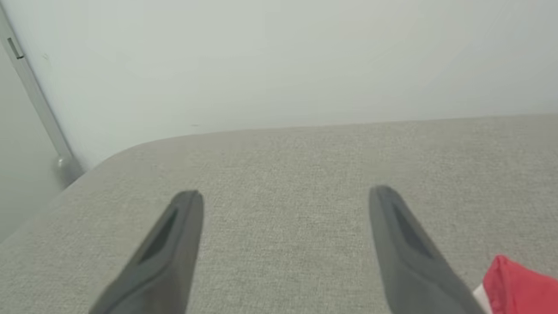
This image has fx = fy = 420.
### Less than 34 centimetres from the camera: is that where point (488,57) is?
no

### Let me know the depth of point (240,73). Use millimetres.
Point (240,73) appears at a camera distance of 671 millimetres.

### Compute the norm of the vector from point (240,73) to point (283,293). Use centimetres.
Measured point to point, point (240,73) and point (283,293) are 47.5 centimetres apart.

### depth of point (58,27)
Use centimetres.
The estimated depth of point (58,27) from the camera is 71.7 centimetres.

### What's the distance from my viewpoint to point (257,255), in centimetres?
The z-distance from the camera to point (257,255) is 28.6 centimetres.

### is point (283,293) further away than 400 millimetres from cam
no

